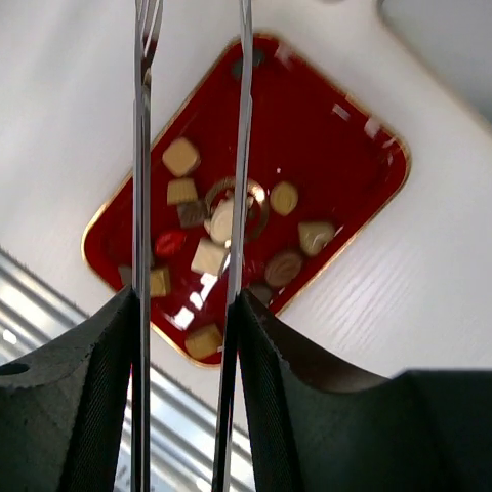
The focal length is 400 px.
Input: If you were moving the red tray at (329, 138) instead, would you move it left or right, as the camera sees it, to put it dead centre?
Output: left
Input: If you counted objects on each side of the photo's vertical midline, which side's count, left or right, would include the red tray at (329, 138)?
Output: right
